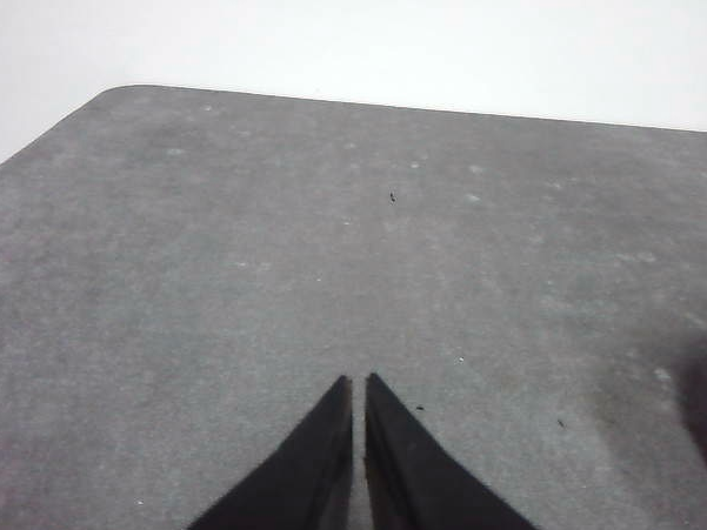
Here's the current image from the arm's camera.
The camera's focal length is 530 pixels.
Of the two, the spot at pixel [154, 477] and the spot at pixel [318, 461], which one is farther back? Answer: The spot at pixel [154, 477] lies farther out.
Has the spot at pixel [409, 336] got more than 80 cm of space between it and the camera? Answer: no
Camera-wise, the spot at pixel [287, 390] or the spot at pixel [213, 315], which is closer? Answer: The spot at pixel [287, 390] is in front.
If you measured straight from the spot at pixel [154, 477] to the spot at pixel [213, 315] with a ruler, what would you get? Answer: Straight line: 11.1 cm.
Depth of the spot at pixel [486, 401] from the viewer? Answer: About 28.2 cm.
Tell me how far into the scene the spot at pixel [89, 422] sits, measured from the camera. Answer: Approximately 25.2 cm.
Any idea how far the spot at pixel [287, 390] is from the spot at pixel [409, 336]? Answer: Best guess: 8.4 cm.
